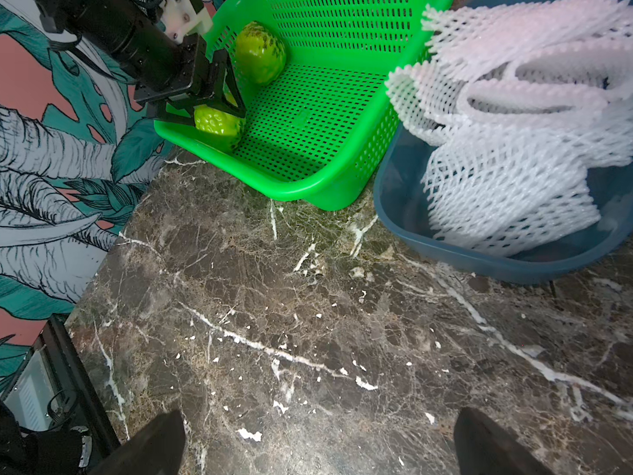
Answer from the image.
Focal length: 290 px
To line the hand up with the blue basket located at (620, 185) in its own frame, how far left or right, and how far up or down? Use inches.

right: 7.6 in; up: 1.9 in

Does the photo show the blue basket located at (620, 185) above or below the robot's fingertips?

above

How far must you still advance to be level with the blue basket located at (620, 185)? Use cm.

approximately 12.4 cm

